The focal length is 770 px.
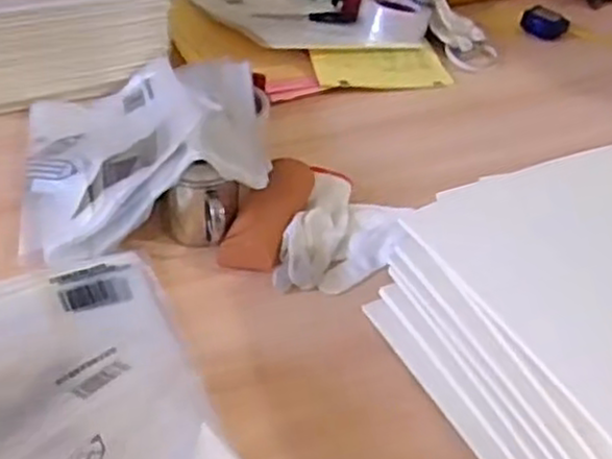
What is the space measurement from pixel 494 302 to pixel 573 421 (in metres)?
0.301

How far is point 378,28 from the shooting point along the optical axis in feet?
3.771

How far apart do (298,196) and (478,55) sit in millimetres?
484

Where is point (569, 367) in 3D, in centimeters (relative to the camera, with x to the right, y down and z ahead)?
(26.9, 14.2, 80.6)

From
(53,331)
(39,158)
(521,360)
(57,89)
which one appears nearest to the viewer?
(521,360)

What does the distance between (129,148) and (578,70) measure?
698 mm

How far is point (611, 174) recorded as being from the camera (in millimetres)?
766

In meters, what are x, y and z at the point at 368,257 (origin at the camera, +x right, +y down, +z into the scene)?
(0.066, 0.030, 0.823)

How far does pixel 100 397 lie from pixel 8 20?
551 mm

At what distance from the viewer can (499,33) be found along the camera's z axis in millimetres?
1247

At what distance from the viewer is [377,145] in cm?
102.9

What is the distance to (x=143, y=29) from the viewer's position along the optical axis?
3.253ft

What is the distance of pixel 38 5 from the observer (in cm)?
92.3

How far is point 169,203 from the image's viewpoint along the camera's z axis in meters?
0.806

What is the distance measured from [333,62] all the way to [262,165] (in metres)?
0.363

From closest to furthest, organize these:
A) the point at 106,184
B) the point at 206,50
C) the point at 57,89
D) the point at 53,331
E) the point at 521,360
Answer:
the point at 521,360 < the point at 53,331 < the point at 106,184 < the point at 57,89 < the point at 206,50

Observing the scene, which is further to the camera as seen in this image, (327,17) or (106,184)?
(327,17)

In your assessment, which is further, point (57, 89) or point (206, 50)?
point (206, 50)

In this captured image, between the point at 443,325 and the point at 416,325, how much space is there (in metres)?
0.040

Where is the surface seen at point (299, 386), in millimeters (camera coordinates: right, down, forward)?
(-6, 143, 695)

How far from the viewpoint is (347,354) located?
0.724m

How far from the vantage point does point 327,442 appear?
65.3 centimetres
